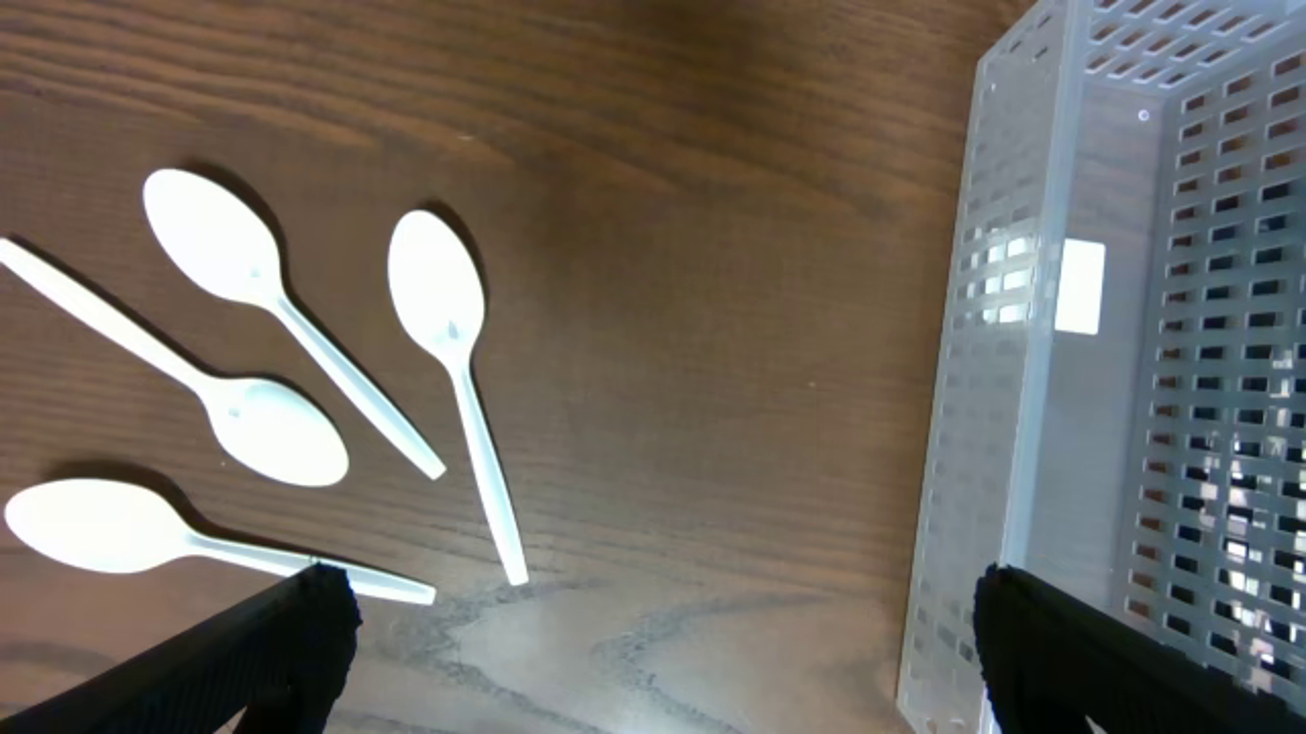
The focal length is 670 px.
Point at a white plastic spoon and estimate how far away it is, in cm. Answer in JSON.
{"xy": [215, 237], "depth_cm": 28.0}
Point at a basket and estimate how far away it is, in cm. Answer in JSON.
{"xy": [1117, 469], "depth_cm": 32.6}
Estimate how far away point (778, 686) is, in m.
0.310
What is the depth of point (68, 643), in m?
0.278
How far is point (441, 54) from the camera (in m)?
0.295
